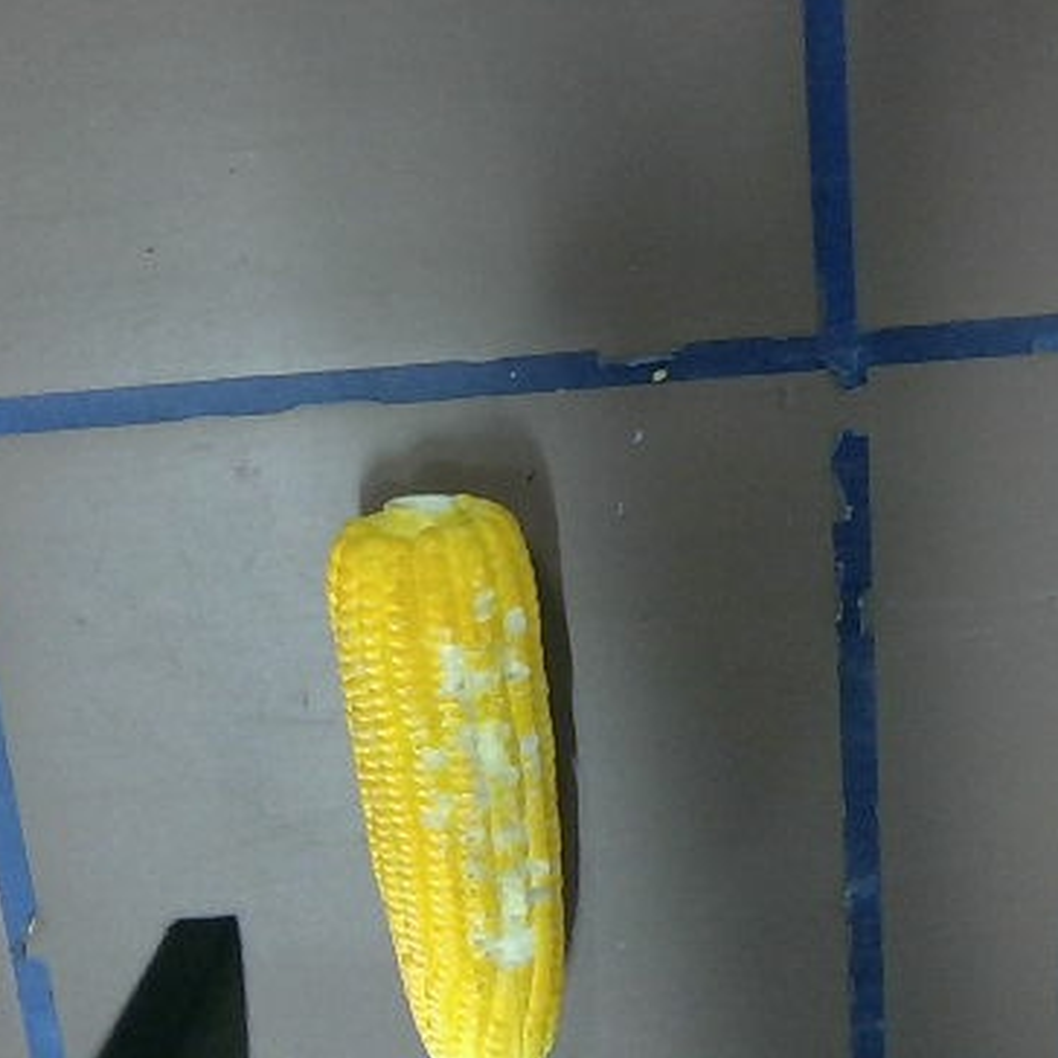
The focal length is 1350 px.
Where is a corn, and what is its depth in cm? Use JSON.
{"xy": [431, 588], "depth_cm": 31.7}
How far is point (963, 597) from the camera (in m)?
0.366
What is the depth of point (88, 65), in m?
0.330
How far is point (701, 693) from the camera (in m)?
0.372
